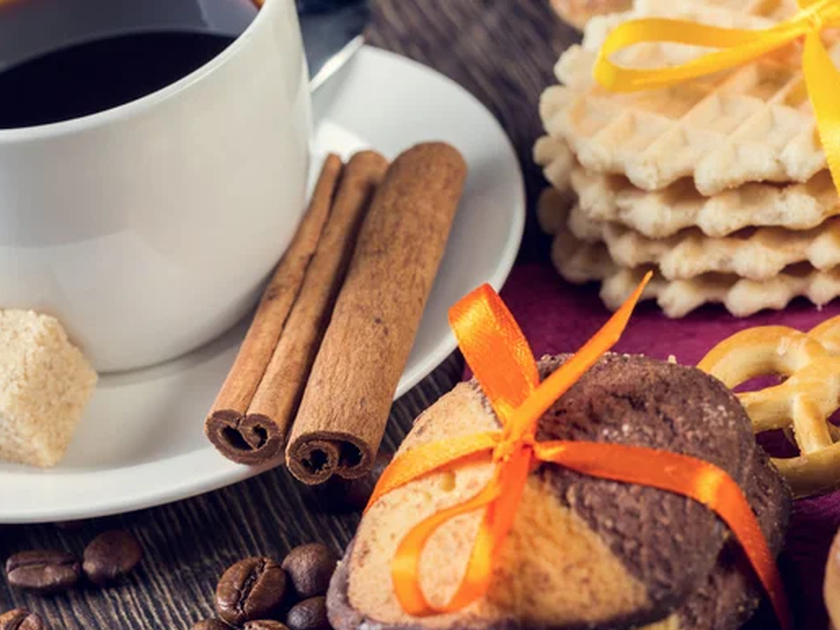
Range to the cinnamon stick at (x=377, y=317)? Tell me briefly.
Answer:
The depth of the cinnamon stick at (x=377, y=317) is 325 mm.
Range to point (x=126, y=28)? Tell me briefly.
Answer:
The depth of point (x=126, y=28) is 346 mm.
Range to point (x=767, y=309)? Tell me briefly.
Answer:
The depth of point (x=767, y=309) is 340 mm.
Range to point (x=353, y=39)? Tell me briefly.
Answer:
The depth of point (x=353, y=39) is 387 mm.
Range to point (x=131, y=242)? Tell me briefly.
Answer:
The depth of point (x=131, y=242) is 317 mm.
